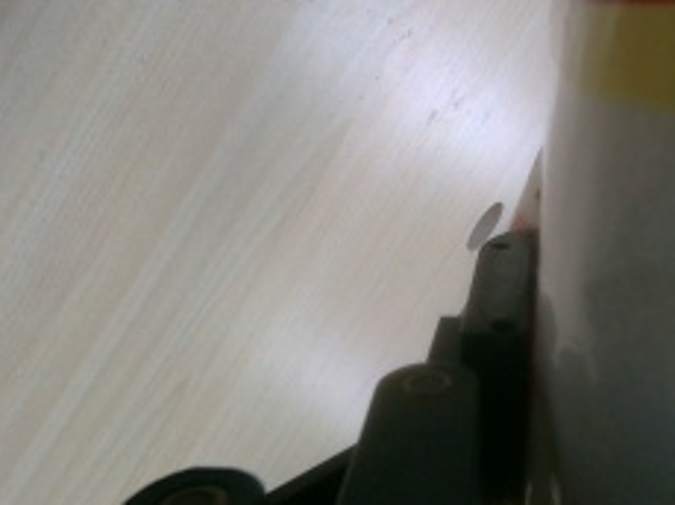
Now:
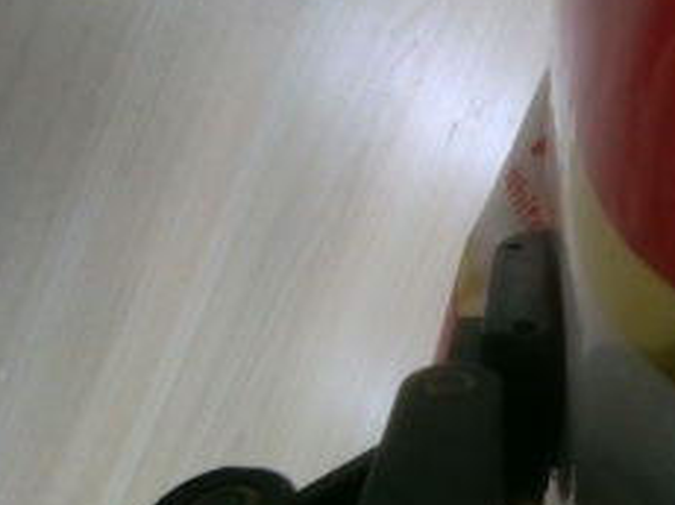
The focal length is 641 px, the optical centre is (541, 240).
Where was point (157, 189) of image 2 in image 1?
[146, 139]
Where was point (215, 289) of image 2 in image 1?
[183, 239]
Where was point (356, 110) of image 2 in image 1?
[344, 88]
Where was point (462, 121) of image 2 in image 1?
[441, 110]
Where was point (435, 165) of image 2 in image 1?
[409, 148]
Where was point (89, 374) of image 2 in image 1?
[51, 305]
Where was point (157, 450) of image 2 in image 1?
[101, 385]
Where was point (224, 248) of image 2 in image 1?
[198, 201]
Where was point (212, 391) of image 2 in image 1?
[163, 335]
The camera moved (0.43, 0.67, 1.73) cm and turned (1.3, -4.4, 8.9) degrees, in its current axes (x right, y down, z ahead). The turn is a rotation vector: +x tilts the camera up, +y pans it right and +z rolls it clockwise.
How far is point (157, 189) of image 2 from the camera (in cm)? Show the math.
Same point in image 1: (146, 139)
Lens distortion: small
With the camera's turn undone = (146, 139) rotated by (-1.3, 4.4, -8.9) degrees = (203, 214)
Shift in x = 203 − 157 = 46 px
Pixels from centre = 203 − 541 = -338 px
Depth = (focal length × move right − pixels from centre × move ahead) ÷ shift = (641 × 0.43 − (-338) × 1.73) ÷ 46 = (275.63 − (-584.74)) ÷ 46 = 860.37 ÷ 46 = 18.7 cm
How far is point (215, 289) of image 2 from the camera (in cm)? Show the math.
Same point in image 1: (183, 239)
Lens distortion: small
With the camera's turn undone = (183, 239) rotated by (-1.3, 4.4, -8.9) degrees = (250, 303)
Shift in x = 250 − 215 = 35 px
Pixels from centre = 250 − 541 = -291 px
Depth = (focal length × move right − pixels from centre × move ahead) ÷ shift = (641 × 0.43 − (-291) × 1.73) ÷ 35 = (275.63 − (-503.43)) ÷ 35 = 779.06 ÷ 35 = 22.3 cm
